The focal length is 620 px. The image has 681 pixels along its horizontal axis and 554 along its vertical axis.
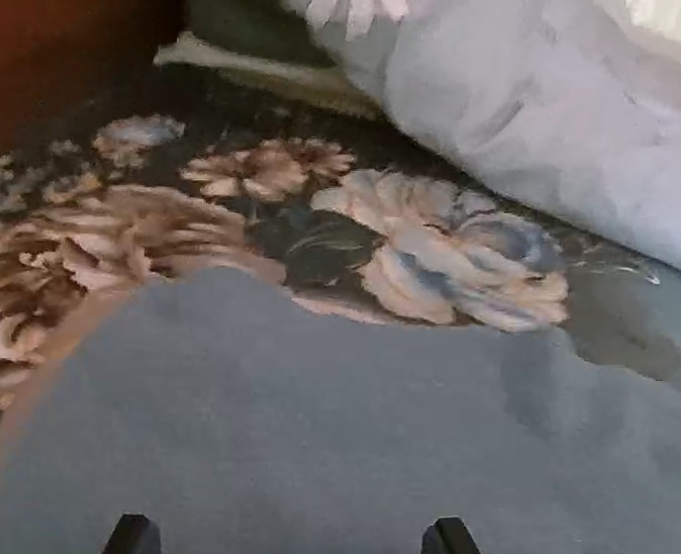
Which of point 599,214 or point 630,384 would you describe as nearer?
point 630,384

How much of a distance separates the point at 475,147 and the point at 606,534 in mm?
375

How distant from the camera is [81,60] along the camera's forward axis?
49.7 centimetres

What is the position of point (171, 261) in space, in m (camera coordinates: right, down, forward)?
(-0.099, -0.010, 0.357)

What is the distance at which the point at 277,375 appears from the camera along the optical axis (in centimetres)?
19.7

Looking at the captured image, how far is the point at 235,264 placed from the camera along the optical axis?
0.368m

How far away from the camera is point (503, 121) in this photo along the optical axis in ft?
1.639

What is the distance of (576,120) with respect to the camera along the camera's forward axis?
0.533m

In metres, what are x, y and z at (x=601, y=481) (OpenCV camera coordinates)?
(0.090, 0.066, 0.190)

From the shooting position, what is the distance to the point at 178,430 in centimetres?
16.6

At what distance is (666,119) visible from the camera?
0.672 metres

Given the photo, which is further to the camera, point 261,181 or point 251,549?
point 261,181

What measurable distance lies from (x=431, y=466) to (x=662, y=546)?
84 mm

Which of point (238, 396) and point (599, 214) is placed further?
point (599, 214)

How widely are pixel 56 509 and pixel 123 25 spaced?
52.2cm

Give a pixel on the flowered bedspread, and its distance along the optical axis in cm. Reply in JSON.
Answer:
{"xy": [93, 251], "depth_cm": 35.2}

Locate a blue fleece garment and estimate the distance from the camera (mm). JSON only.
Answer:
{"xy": [376, 463], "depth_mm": 175}

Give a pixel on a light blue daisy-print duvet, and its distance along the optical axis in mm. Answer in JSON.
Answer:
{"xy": [527, 59], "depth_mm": 558}

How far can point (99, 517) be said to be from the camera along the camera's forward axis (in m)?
0.137

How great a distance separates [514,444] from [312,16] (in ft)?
1.216
